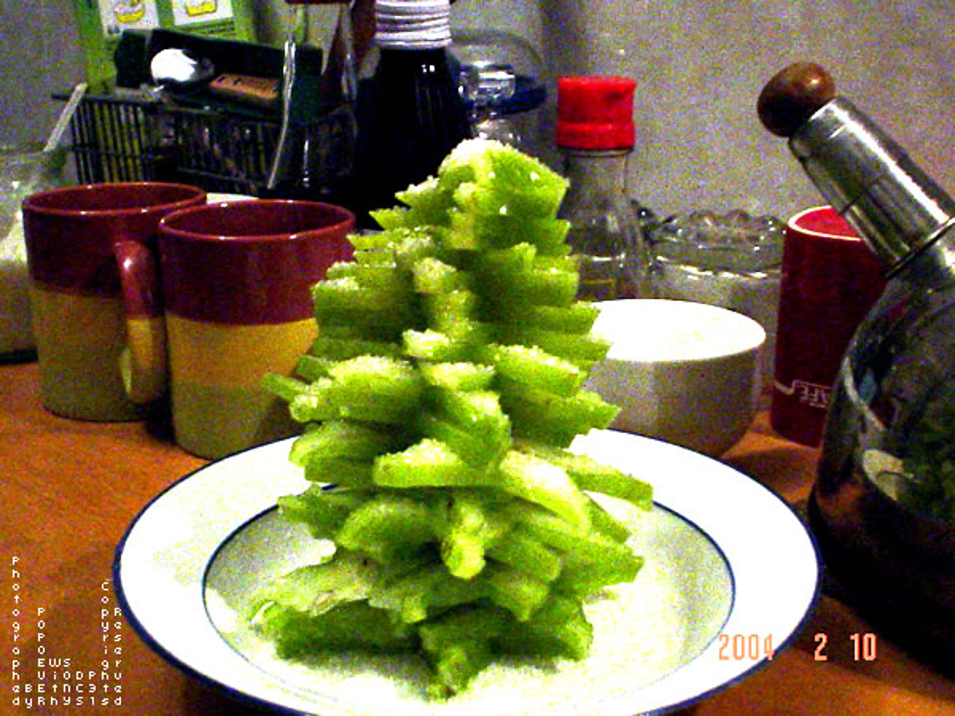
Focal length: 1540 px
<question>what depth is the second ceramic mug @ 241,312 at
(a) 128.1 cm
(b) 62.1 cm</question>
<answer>b</answer>
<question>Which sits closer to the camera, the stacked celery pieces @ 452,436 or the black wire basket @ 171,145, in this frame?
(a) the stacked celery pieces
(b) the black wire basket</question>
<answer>a</answer>
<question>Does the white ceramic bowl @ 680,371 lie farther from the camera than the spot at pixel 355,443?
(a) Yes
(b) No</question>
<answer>a</answer>
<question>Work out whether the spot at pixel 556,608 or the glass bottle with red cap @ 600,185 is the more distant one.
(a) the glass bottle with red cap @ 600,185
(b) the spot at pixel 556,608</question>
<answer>a</answer>
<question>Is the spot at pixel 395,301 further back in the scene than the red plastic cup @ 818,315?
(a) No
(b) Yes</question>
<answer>a</answer>
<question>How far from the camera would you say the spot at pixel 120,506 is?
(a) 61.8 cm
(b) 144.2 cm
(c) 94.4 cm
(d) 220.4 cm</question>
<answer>a</answer>
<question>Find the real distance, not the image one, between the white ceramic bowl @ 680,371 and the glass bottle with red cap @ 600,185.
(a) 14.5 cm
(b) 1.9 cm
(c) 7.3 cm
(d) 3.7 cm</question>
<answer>a</answer>
